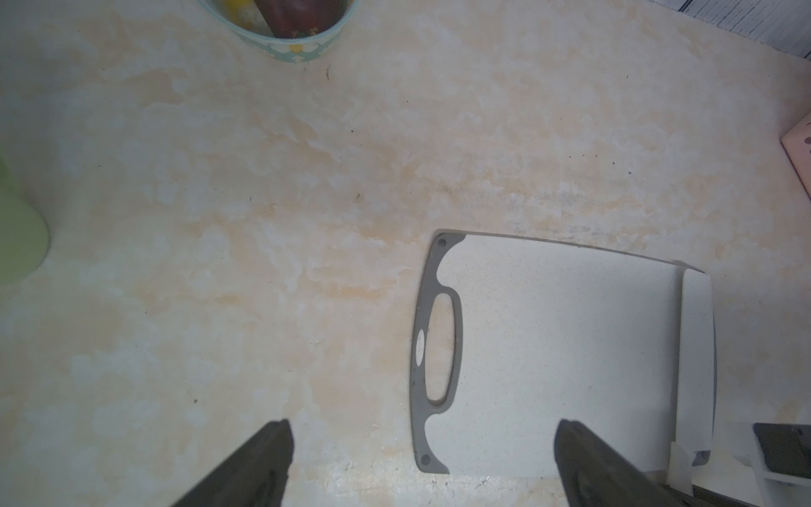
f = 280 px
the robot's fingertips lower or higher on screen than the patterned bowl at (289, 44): lower
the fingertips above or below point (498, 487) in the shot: above
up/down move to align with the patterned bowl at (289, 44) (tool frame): 0.126 m up
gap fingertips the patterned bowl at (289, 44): 0.234 m
